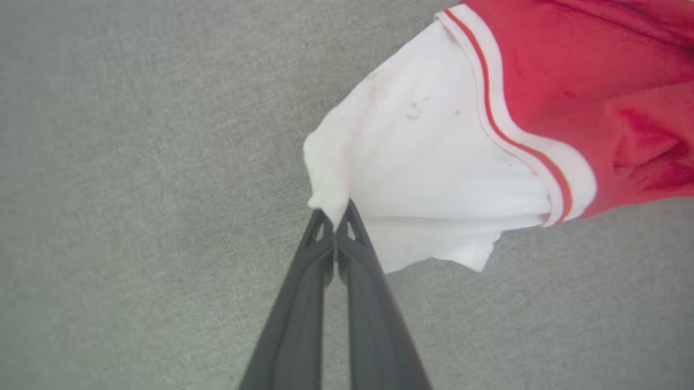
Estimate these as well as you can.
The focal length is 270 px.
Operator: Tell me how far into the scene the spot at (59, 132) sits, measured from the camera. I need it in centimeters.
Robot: Its depth is about 16.6 cm.
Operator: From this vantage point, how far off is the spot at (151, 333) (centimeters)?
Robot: Somewhere near 16.3 cm.
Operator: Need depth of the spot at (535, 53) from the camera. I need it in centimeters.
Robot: Somewhere near 15.1 cm.
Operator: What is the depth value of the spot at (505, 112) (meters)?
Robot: Estimated at 0.148 m.
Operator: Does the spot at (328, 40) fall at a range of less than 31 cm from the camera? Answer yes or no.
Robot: Yes
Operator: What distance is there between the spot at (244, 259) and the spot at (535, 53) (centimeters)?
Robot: 21.0 cm
